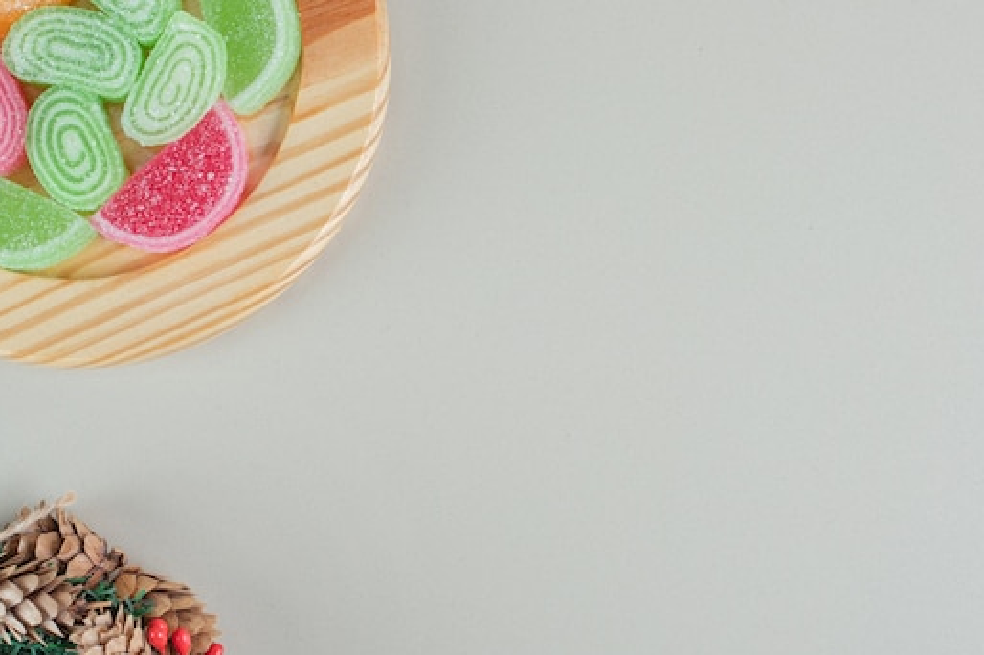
Looking at the spiral jelly roll candy @ x=177, y=83, how wide is it, in inches? Just the number. Answer: 0.8
Straight-line distance, the spiral jelly roll candy @ x=177, y=83 to the pine cone @ x=64, y=546, in inches? Just the number. Answer: 5.0
